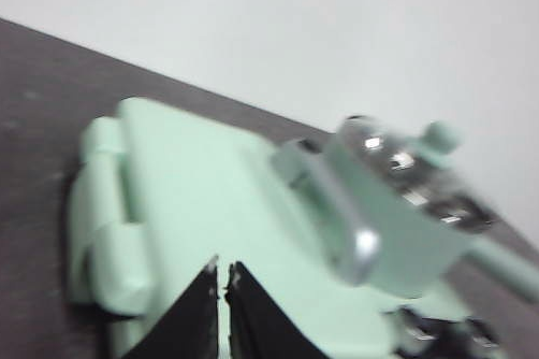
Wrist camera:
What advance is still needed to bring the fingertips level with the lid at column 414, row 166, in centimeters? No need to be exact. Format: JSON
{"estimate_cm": 30}
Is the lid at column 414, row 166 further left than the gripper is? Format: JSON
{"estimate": false}
